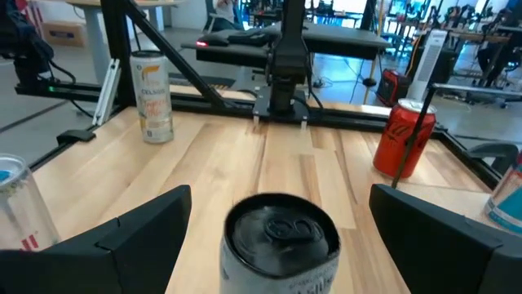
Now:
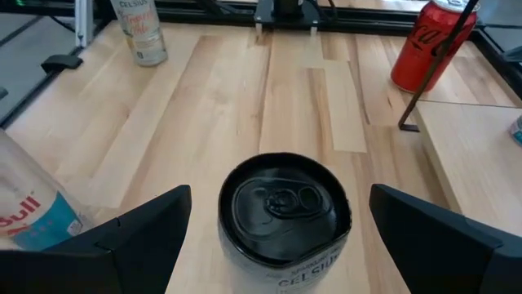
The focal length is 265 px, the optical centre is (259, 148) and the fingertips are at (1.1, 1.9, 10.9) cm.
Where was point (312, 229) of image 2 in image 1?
[306, 252]
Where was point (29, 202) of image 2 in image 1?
[30, 241]
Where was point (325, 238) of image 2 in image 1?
[318, 258]
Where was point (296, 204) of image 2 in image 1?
[292, 230]
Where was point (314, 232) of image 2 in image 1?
[308, 254]
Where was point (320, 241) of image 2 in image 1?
[314, 260]
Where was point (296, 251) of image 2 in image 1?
[292, 267]
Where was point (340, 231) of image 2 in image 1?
[332, 251]
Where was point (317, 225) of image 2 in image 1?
[311, 249]
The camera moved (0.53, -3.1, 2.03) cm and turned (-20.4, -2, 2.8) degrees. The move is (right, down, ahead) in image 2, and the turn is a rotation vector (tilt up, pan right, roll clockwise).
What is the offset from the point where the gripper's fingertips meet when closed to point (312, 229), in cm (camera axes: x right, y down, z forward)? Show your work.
Match in image 1: (306, 252)
Lens distortion: small
With the camera's turn undone = (306, 252) rotated by (20.4, 2, -2.8) degrees = (315, 151)
Parallax in y = 151 - 229 = -78 px
Pixels from centre = 151 - 148 = 3 px
Depth = (focal length * move down - pixels from centre * move ahead) / parallax = (265 * (-3.1) - 3 * 2.03) / (-78) = (-821.5 - 6.09) / (-78) = -827.59 / (-78) = 10.6 cm
Right of the camera = (x - centre x) * depth / focal length = (312 - 259) * 10.6 / 265 = 2.1 cm
Down from the camera = (y - centre y) * depth / focal length = (229 - 148) * 10.6 / 265 = 3.2 cm
Offset = (right, down, depth) - fingertips = (2.1, 3.2, 10.6) - (1.1, 1.9, 10.9) = (1.0, 1.3, -0.3) cm
Is that point where the fingertips would close? maybe
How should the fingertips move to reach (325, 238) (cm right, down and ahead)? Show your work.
Match in image 1: (318, 258)
Lens distortion: small
With the camera's turn undone = (318, 258) rotated by (20.4, 2, -2.8) degrees = (326, 155)
Parallax in y = 155 - 238 = -83 px
Pixels from centre = 155 - 148 = 7 px
Depth = (focal length * move down - pixels from centre * move ahead) / parallax = (265 * (-3.1) - 7 * 2.03) / (-83) = (-821.5 - 14.21) / (-83) = -835.71 / (-83) = 10.1 cm
Right of the camera = (x - centre x) * depth / focal length = (325 - 259) * 10.1 / 265 = 2.5 cm
Down from the camera = (y - centre y) * depth / focal length = (238 - 148) * 10.1 / 265 = 3.4 cm
Offset = (right, down, depth) - fingertips = (2.5, 3.4, 10.1) - (1.1, 1.9, 10.9) = (1.4, 1.5, -0.8) cm
Is that point where the fingertips would close? maybe
